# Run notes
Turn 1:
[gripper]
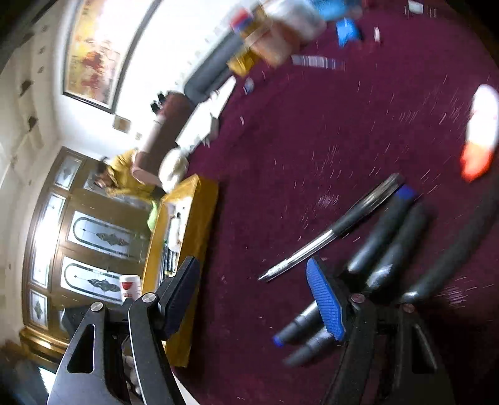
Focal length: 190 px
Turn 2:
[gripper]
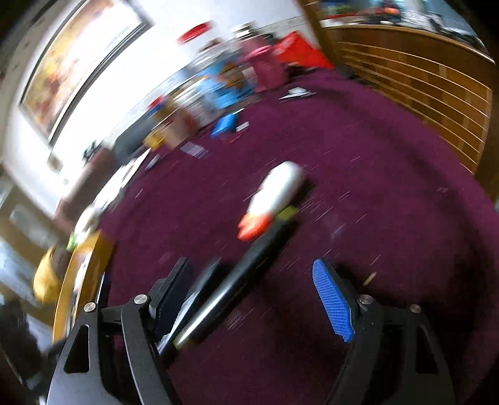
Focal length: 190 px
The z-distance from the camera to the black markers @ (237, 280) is 14.2 centimetres.
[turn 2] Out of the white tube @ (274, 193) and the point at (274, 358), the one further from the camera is the white tube @ (274, 193).
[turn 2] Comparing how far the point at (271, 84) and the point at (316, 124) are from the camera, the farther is the point at (271, 84).
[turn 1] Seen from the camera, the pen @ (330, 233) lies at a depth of 13.5 centimetres.
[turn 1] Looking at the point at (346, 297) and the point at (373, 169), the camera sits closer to the point at (346, 297).
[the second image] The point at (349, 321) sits 6.0 centimetres from the camera.
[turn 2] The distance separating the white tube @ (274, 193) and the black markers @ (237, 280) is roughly 7.8 centimetres.
